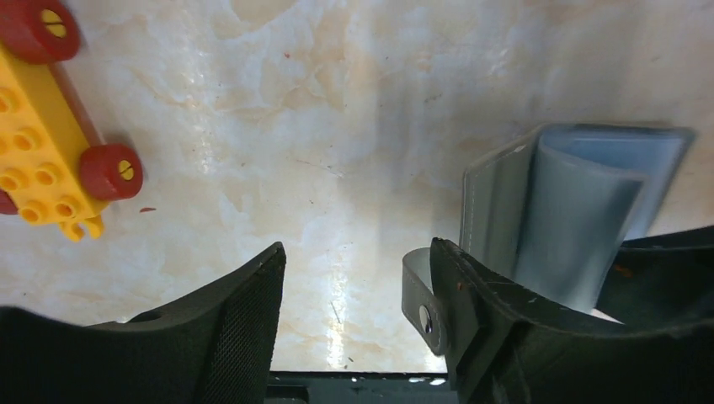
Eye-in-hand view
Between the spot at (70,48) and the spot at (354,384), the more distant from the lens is the spot at (354,384).
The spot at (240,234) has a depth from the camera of 208 mm.
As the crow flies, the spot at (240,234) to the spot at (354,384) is 149 mm.
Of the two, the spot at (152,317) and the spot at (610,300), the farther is the spot at (610,300).
